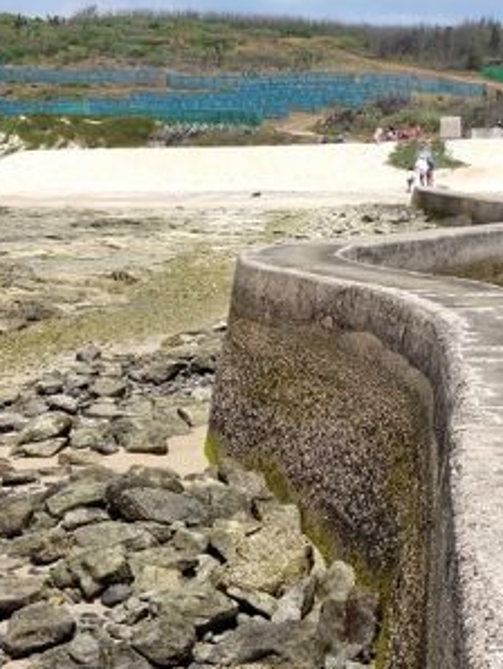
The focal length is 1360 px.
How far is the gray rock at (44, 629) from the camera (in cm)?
634.0
